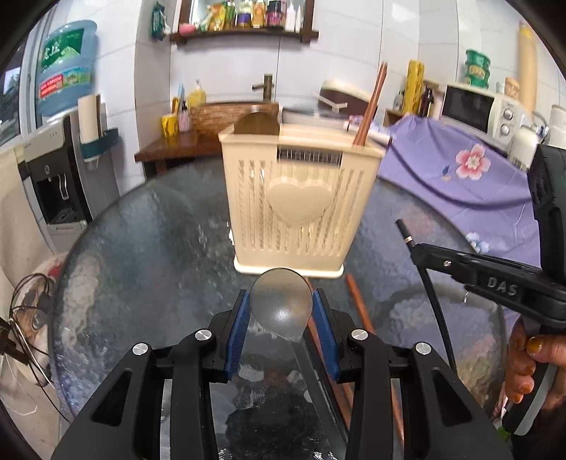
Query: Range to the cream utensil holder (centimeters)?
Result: 19
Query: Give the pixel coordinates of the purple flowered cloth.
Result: (460,170)
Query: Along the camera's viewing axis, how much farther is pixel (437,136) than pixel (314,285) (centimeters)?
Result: 46
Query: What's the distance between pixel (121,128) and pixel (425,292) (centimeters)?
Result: 108
